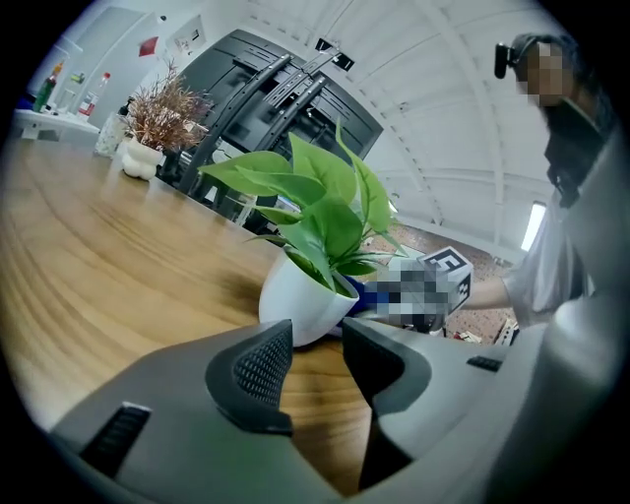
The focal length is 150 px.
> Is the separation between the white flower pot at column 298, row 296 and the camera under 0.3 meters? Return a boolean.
True
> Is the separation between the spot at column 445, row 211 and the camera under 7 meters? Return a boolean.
True
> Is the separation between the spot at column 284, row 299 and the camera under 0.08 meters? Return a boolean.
False
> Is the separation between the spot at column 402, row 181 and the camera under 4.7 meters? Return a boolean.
True
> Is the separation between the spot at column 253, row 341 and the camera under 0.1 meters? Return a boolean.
True
